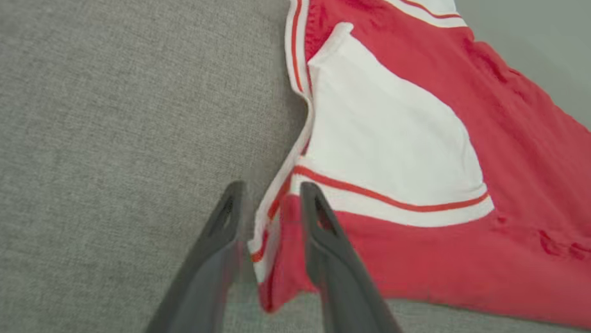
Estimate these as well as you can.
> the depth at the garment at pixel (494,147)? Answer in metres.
0.265 m
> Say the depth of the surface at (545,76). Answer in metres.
0.443 m
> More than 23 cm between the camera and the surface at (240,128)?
No
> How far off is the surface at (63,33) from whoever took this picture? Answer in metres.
0.129 m
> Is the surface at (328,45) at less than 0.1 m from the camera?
No
